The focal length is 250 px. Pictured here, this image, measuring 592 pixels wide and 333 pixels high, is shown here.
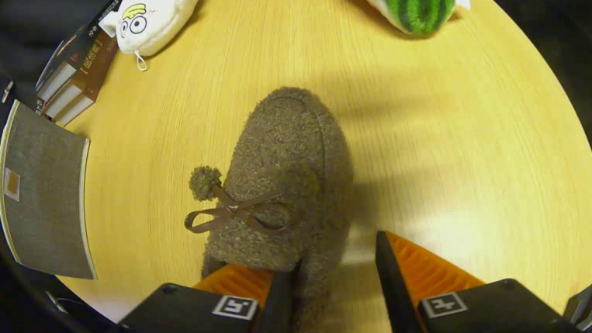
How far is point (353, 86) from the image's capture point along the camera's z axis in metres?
0.220

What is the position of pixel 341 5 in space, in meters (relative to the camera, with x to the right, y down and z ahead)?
(0.050, -0.233, 0.259)

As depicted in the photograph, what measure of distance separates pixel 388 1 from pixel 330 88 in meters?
0.119

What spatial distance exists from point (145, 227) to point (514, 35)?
50.5cm

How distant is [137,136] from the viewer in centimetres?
30.1

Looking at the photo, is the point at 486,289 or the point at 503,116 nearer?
the point at 486,289

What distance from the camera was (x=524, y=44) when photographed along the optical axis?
0.166 m

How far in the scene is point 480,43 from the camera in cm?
18.6

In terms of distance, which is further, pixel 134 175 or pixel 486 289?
pixel 134 175

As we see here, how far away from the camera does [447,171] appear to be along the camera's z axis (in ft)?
0.573

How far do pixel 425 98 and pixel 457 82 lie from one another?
4.0 cm

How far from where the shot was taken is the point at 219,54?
0.976 ft

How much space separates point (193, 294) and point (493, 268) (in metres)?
0.205

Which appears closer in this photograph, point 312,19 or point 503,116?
point 503,116

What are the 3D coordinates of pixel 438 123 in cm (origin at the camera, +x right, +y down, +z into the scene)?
(11.8, -4.0, 18.5)

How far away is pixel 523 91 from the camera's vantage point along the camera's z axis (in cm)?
16.0

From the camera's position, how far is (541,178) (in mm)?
140
